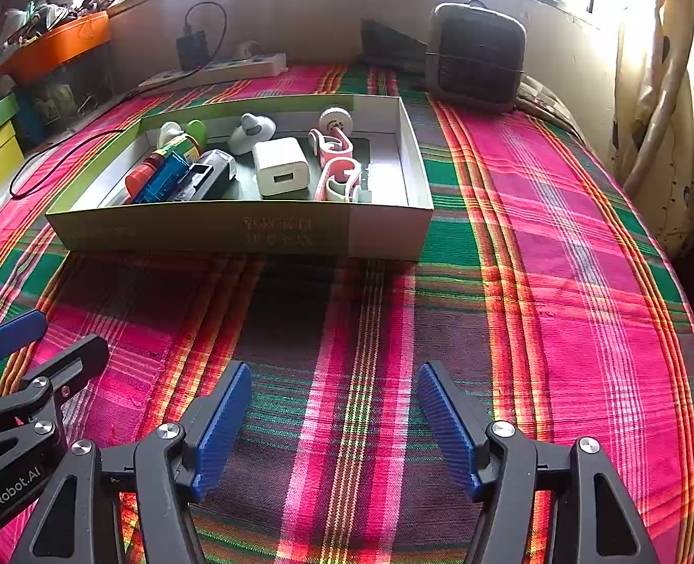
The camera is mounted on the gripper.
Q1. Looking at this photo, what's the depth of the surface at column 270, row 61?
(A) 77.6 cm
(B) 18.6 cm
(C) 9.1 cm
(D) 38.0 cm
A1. D

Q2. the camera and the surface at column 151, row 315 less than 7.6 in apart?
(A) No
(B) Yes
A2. B

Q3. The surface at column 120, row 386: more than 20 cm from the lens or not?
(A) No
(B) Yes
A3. A

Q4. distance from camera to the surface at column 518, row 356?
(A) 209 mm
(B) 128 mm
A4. B

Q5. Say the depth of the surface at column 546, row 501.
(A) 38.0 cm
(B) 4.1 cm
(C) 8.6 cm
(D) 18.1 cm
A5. C

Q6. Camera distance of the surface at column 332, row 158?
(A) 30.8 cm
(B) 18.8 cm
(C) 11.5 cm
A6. B

